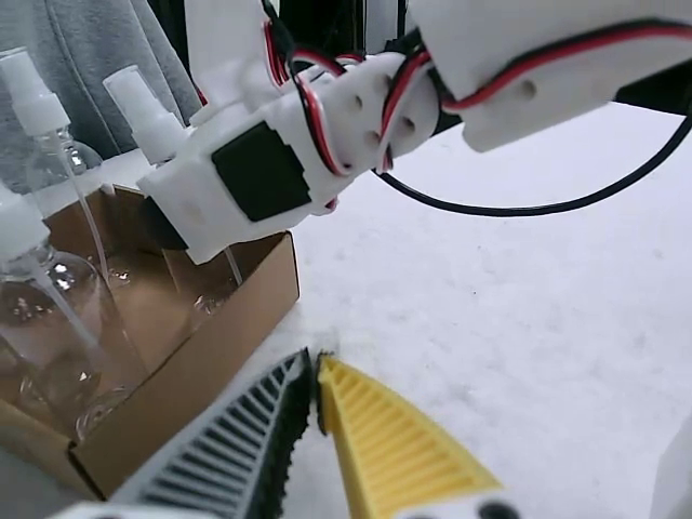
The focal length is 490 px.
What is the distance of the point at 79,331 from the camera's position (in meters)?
0.194

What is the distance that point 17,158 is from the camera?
41.0 centimetres

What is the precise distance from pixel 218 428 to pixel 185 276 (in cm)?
24.4

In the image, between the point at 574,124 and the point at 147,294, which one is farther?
the point at 574,124

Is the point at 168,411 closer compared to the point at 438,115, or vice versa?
the point at 438,115

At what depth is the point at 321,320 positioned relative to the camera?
29.4 centimetres

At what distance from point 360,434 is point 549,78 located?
87 millimetres

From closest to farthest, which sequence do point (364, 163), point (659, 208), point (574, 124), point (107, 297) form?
point (364, 163) → point (107, 297) → point (659, 208) → point (574, 124)

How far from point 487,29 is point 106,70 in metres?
0.454

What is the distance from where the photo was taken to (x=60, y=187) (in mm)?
278

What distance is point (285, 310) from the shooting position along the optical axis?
0.295 meters

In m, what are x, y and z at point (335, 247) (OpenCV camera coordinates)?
(-0.009, -0.009, 0.352)

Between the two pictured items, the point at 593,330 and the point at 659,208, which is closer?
the point at 593,330

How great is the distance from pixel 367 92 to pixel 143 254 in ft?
0.891

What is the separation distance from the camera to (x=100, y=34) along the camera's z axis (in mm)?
442

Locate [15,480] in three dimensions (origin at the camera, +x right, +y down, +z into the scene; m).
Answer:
(-0.154, 0.102, 0.224)

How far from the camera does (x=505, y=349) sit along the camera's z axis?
26.7 cm

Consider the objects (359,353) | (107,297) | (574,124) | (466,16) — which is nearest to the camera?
(466,16)

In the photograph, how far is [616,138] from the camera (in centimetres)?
46.3

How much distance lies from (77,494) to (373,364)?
149 mm

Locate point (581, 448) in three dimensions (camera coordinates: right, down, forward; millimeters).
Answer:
(104, 85, 219)

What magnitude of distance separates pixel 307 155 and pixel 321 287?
192 millimetres

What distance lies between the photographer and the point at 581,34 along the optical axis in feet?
0.322
